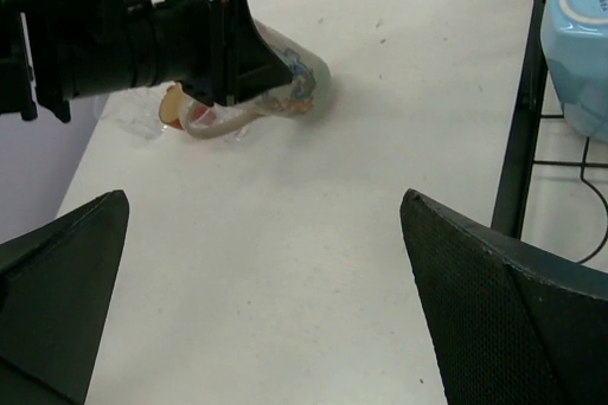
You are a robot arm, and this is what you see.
From the fingertips, how far forward (along the gripper axis) is the beige cup seen at column 292, row 81? No need to be exact. Say it as you would aloud. Two hundred twenty-one millimetres
What is the lateral distance, with direction, from the gripper tips to the beige cup seen at column 292, row 81? No need to be exact. Say it as you would aloud. Twenty-five millimetres right
